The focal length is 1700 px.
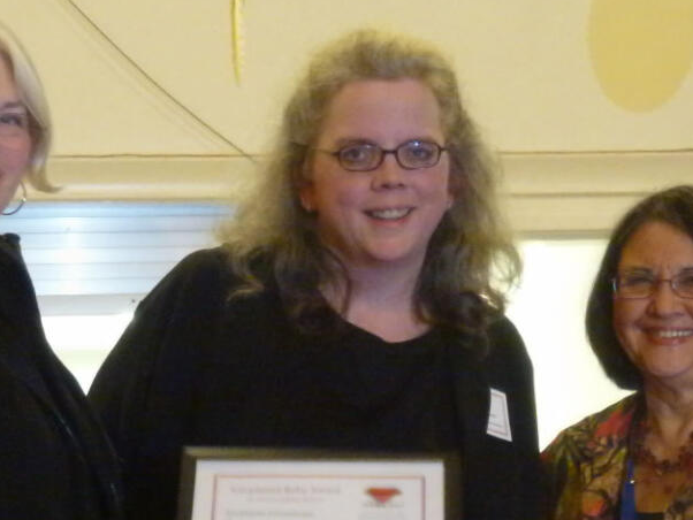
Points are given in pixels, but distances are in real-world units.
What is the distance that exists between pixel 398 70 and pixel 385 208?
21 cm

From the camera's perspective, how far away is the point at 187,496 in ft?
6.15

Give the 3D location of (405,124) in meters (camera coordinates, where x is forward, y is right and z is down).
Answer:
(2.18, 0.07, -0.17)

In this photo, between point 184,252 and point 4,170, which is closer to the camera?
point 4,170

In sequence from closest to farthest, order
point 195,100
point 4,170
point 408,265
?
1. point 4,170
2. point 408,265
3. point 195,100

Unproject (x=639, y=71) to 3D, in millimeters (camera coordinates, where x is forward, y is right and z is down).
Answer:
(4028, 683, -438)

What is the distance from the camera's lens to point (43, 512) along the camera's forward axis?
1670 mm

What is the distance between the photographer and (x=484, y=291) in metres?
2.27

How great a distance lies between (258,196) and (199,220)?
1.66 m

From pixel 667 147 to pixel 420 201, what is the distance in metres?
1.99

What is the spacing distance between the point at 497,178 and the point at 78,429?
2.64 feet

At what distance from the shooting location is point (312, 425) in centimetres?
207

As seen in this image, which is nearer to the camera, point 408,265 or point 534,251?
point 408,265

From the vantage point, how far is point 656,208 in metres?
2.30

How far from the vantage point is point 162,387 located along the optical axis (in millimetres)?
2109

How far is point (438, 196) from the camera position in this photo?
2.17m

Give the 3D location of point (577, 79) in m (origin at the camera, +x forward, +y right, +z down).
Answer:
(4.01, 0.54, -0.42)

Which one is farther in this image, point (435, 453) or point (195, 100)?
point (195, 100)

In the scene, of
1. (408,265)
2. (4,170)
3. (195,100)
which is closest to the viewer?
(4,170)

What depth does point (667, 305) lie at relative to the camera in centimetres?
222

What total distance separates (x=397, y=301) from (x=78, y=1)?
6.22 feet

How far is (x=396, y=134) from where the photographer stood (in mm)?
2167

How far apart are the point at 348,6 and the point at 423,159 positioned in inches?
73.6
